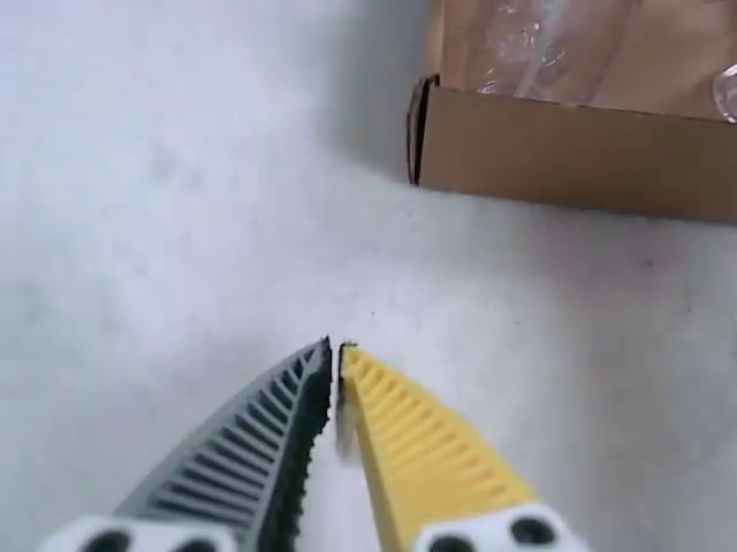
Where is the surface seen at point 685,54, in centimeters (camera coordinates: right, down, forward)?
(13.3, -9.4, 21.8)

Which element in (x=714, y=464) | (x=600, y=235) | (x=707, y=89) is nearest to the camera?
(x=714, y=464)

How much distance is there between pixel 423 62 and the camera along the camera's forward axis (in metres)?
0.148

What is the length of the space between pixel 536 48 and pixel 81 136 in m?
0.186

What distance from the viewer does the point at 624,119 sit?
14.0 centimetres

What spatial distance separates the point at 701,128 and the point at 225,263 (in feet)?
0.487

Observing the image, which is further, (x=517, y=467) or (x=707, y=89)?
(x=707, y=89)

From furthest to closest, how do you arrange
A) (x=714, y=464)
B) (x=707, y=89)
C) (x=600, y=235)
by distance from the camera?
(x=707, y=89)
(x=600, y=235)
(x=714, y=464)

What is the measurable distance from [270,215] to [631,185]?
12.1 cm

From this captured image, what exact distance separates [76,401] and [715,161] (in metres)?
0.203

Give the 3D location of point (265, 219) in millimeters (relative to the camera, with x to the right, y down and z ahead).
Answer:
(-37, -21, 186)

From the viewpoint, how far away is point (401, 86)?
212 millimetres

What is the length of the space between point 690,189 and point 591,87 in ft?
0.222

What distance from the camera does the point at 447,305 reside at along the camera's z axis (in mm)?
170

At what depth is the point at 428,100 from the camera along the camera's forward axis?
0.475 feet

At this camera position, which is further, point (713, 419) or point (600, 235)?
point (600, 235)

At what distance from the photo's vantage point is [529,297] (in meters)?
0.170

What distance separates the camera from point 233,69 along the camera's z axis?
219 millimetres

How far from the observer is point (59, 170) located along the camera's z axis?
0.198m

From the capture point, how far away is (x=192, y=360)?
0.538ft

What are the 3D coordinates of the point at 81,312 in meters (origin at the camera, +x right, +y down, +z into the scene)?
(-0.095, 0.011, 0.172)

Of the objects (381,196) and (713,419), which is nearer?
(713,419)

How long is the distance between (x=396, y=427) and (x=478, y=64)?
0.160 meters
